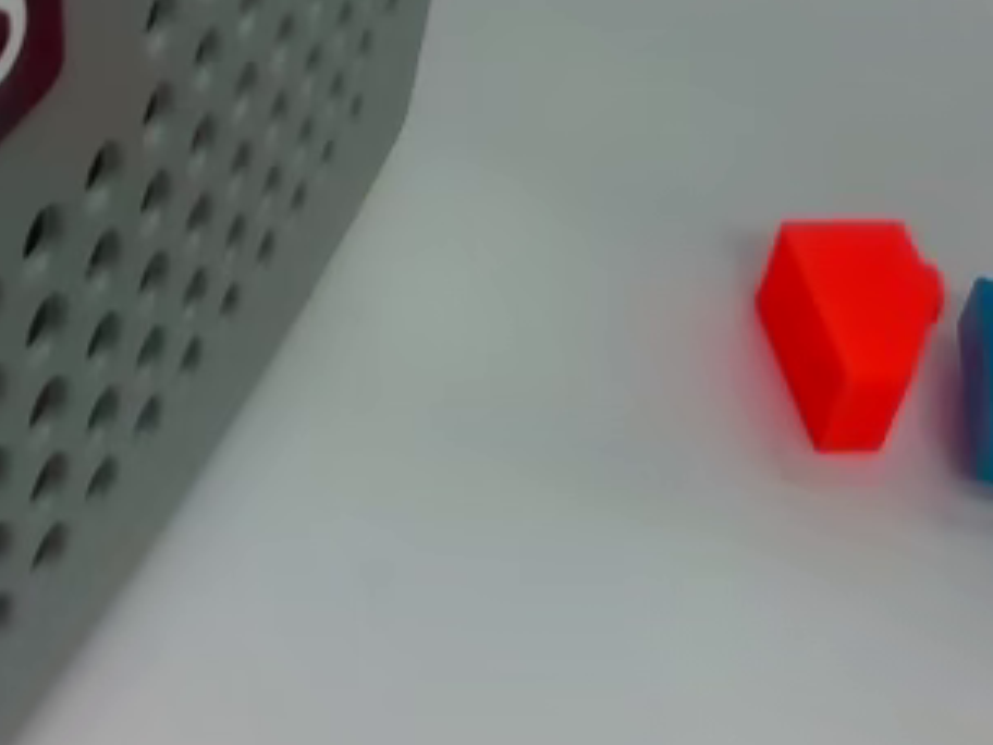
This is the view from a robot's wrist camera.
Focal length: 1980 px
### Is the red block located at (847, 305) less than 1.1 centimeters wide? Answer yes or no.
no

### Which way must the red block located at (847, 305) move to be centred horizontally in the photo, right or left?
left

